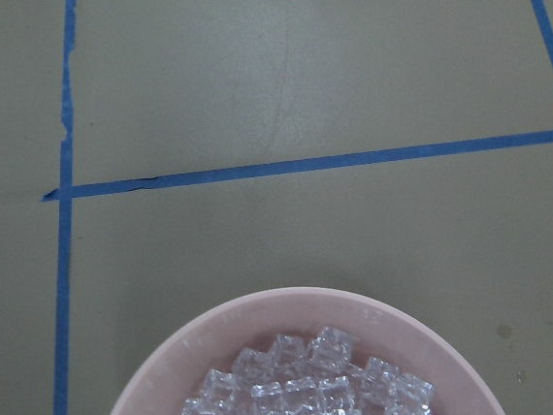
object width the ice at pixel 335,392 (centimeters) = 2
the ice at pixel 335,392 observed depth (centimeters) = 27
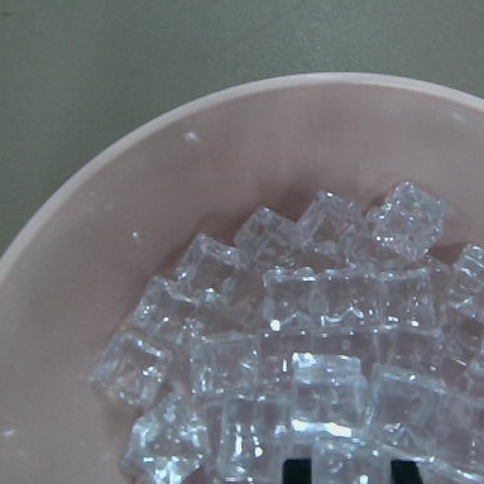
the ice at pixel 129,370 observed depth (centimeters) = 20
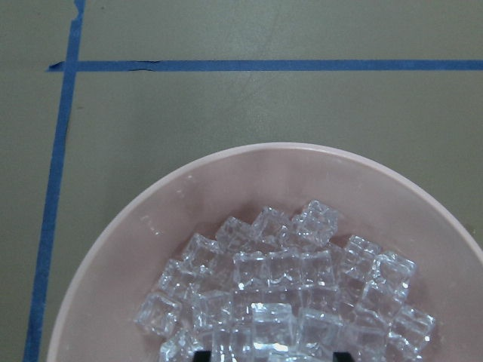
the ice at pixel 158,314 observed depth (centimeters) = 21
